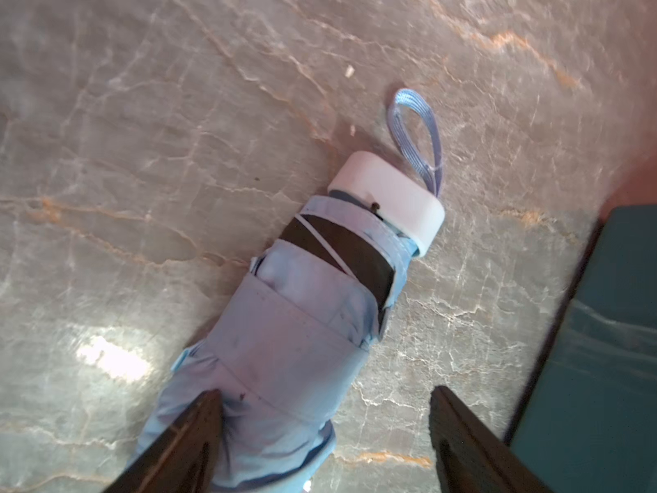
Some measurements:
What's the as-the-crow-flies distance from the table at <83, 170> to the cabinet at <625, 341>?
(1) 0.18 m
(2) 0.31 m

(2) 0.31 m

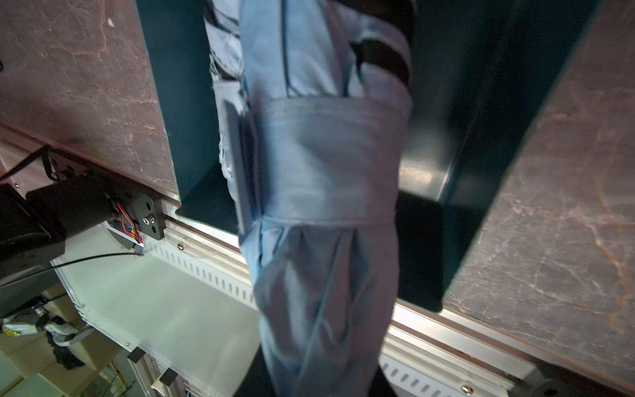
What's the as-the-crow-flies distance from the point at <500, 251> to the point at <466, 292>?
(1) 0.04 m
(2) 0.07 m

(1) 0.04 m

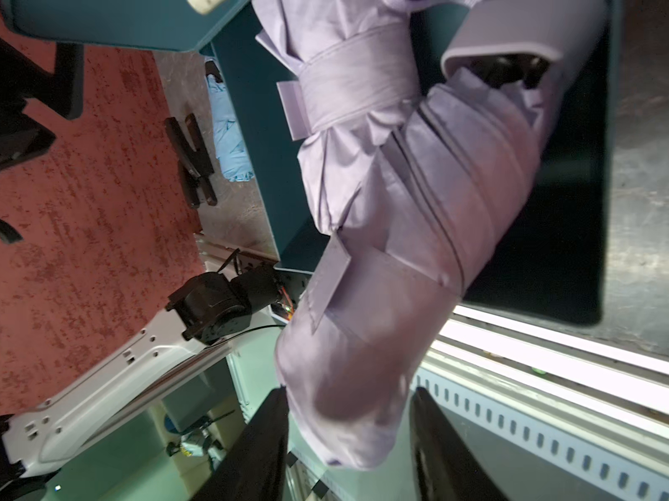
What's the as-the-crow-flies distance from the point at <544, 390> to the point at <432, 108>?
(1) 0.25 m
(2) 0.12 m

(1) 0.25 m

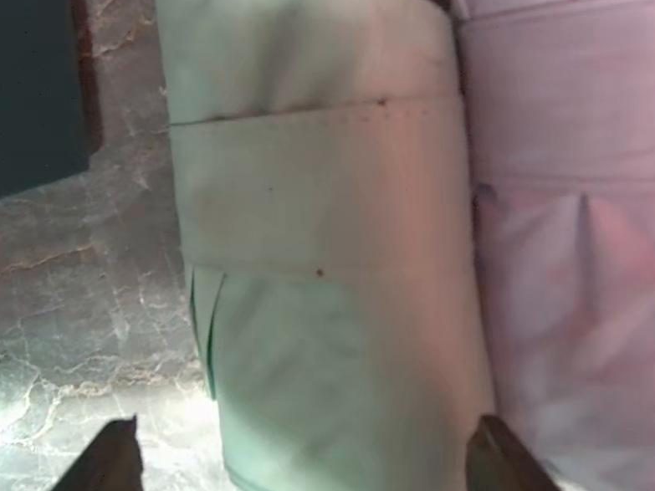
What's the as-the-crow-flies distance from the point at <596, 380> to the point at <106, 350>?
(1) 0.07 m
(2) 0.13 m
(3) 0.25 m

(2) 0.13 m

